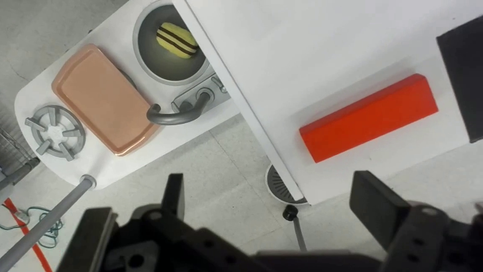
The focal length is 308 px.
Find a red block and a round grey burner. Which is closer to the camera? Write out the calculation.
Red block: at (369, 119), depth ≈ 22.9 cm
Round grey burner: at (71, 133), depth ≈ 71.7 cm
Depths: 22.9 < 71.7
Closer to the camera: red block
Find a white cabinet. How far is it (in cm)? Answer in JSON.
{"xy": [344, 49], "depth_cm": 22.4}
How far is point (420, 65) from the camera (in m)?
0.218
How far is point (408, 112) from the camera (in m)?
0.221
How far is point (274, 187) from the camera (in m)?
1.188
